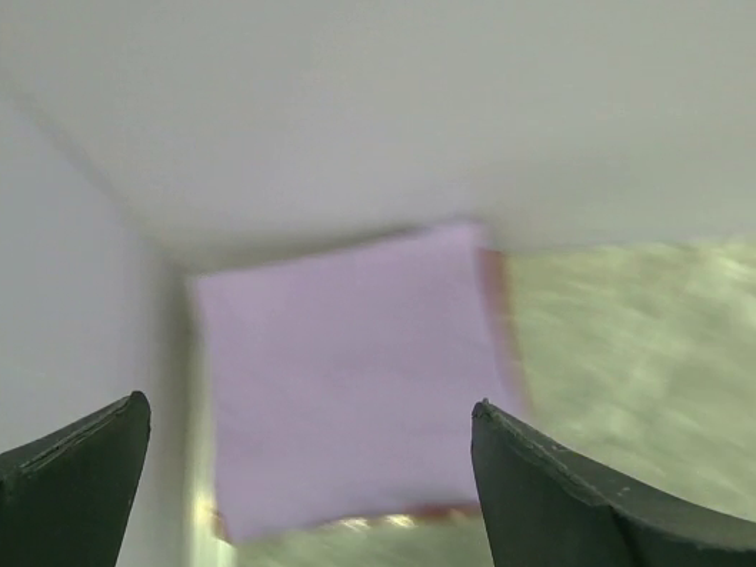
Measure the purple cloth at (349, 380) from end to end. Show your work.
Actual size ≈ 23.1 cm
Opposite edges: (215, 403), (496, 357)
Size in pixels = √((496 − 215)² + (403 − 357)²) = 285 px
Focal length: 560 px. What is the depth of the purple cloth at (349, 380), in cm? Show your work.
Distance = focal length × actual size / size in pixels = 560 × 23.1 / 285 = 45.4 cm
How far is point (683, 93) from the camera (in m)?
0.319
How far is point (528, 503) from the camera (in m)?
0.107
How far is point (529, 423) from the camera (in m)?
0.454
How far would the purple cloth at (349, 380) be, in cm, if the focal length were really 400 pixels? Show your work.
Distance = focal length × actual size / size in pixels = 400 × 23.1 / 285 = 32.4 cm
